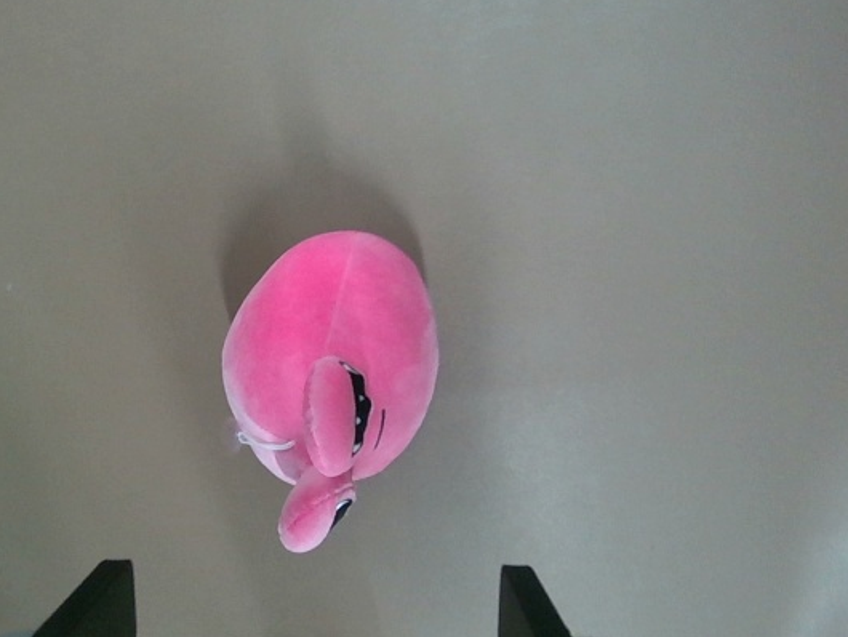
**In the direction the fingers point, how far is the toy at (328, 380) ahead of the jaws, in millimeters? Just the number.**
174

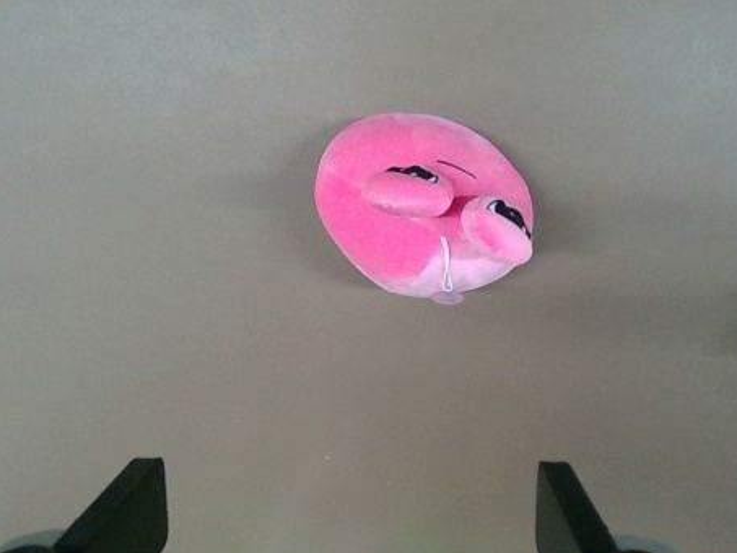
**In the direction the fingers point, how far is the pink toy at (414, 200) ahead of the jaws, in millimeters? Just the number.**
262

